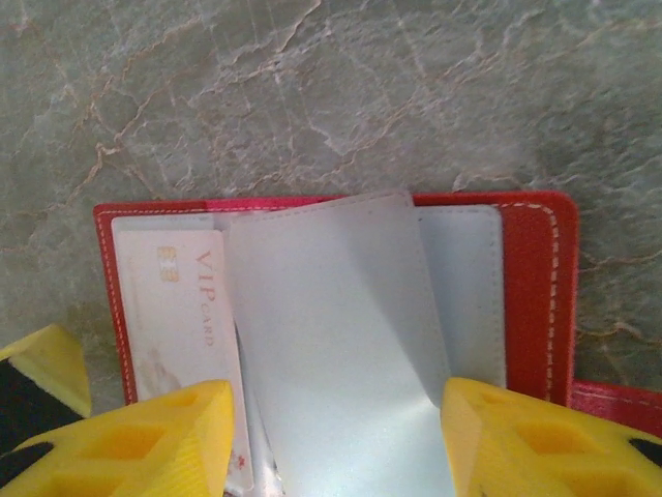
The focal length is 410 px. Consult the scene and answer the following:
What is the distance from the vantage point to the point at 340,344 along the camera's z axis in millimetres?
104

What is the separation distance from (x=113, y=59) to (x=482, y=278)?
14.2 centimetres

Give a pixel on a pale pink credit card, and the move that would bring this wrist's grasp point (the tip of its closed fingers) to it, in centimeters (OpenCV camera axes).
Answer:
(171, 312), offset (-5.8, -1.2, 4.9)

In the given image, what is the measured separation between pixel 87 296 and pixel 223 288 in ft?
0.305

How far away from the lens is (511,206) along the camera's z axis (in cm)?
8.4

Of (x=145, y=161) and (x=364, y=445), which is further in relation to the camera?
(x=145, y=161)

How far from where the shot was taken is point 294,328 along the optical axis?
4.32 inches

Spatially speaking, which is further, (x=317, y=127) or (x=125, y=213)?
(x=125, y=213)

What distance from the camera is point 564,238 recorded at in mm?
81

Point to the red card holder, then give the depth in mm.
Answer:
(533, 300), 86 mm

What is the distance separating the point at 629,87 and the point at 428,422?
84mm

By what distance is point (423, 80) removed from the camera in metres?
0.091

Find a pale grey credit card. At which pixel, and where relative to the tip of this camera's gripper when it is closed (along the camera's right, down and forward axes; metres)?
(184, 331), offset (-0.053, -0.005, 0.047)

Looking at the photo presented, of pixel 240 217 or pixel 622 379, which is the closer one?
pixel 622 379

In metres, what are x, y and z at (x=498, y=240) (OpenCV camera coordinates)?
(0.035, -0.001, 0.086)

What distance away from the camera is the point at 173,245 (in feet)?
0.443

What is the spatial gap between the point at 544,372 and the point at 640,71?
6.2 cm

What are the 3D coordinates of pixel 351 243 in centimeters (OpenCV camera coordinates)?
(0.4, 0.0, 9.7)

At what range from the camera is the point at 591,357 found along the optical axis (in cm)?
8.5

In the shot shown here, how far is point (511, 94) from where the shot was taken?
0.083 m
